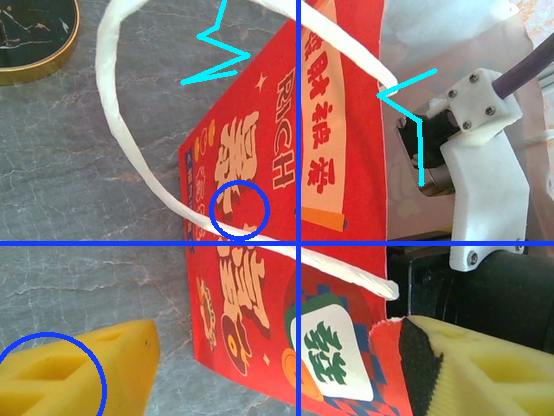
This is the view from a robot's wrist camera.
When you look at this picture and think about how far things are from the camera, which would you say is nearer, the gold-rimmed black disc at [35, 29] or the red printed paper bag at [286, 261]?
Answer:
The red printed paper bag.
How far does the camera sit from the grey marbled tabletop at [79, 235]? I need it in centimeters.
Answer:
29.7 cm.
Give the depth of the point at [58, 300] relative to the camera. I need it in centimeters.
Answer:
27.7 cm.
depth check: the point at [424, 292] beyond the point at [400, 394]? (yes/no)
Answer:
Yes.
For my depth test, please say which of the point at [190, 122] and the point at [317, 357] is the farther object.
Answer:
The point at [190, 122].
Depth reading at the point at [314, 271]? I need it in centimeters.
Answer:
13.6 cm.
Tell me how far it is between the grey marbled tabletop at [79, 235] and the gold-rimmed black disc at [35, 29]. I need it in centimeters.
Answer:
19.0 cm.
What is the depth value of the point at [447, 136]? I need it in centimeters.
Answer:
14.7 cm.
